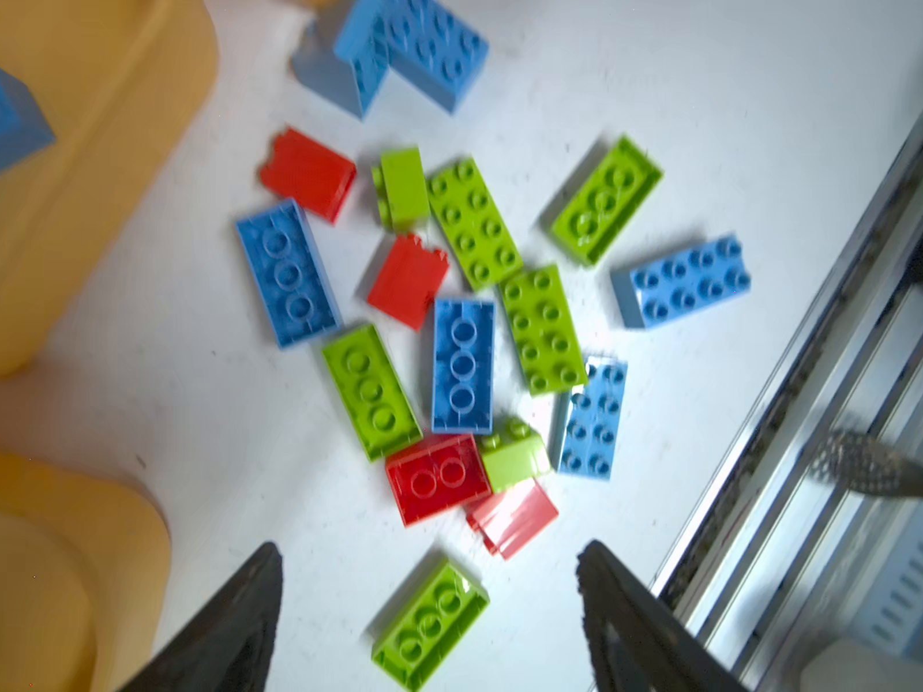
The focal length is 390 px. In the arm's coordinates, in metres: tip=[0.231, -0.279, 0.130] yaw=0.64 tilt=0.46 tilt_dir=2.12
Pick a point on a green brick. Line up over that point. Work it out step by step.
Green brick: at (356, 356)
Going straight down, the gripper lands at: (415, 438)
Error right in the picture ≈ -0.031 m
Error up in the picture ≈ 0.040 m
Picture right, in the arm's axes = (cos(yaw), sin(yaw)) = (cos(0.64), sin(0.64)) = (0.802, 0.597)
Picture up, in the arm's axes = (-sin(yaw), cos(yaw)) = (-0.597, 0.802)
Move = error right × picture right + error up × picture up = -0.031 × (0.802, 0.597) + 0.040 × (-0.597, 0.802) = (-0.049, 0.014) m
New position = tip + move = (0.231, -0.279) + (-0.049, 0.014) = (0.182, -0.265) m
Length of the move = √((-0.049)² + 0.014²) = 0.051 m
Lined up before the move (within 0.02 m)? 0.051 ≥ 0.02, so no
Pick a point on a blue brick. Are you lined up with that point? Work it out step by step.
Blue brick: at (276, 234)
Going straight down, the gripper lands at: (415, 438)
Error right in the picture ≈ -0.071 m
Error up in the picture ≈ 0.099 m
Picture right, in the arm's axes = (cos(yaw), sin(yaw)) = (cos(0.64), sin(0.64)) = (0.802, 0.597)
Picture up, in the arm's axes = (-sin(yaw), cos(yaw)) = (-0.597, 0.802)
Move = error right × picture right + error up × picture up = -0.071 × (0.802, 0.597) + 0.099 × (-0.597, 0.802) = (-0.116, 0.037) m
New position = tip + move = (0.231, -0.279) + (-0.116, 0.037) = (0.115, -0.242) m
Length of the move = √((-0.116)² + 0.037²) = 0.122 m
Lined up (within 0.02 m)? 0.122 ≥ 0.02, so no
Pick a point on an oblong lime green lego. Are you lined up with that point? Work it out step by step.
Oblong lime green lego: at (595, 217)
Going straight down, the gripper lands at: (415, 438)
Error right in the picture ≈ 0.098 m
Error up in the picture ≈ 0.112 m
Picture right, in the arm's axes = (cos(yaw), sin(yaw)) = (cos(0.64), sin(0.64)) = (0.802, 0.597)
Picture up, in the arm's axes = (-sin(yaw), cos(yaw)) = (-0.597, 0.802)
Move = error right × picture right + error up × picture up = 0.098 × (0.802, 0.597) + 0.112 × (-0.597, 0.802) = (0.012, 0.148) m
New position = tip + move = (0.231, -0.279) + (0.012, 0.148) = (0.243, -0.131) m
Length of the move = √(0.012² + 0.148²) = 0.148 m
Lined up (within 0.02 m)? 0.148 ≥ 0.02, so no
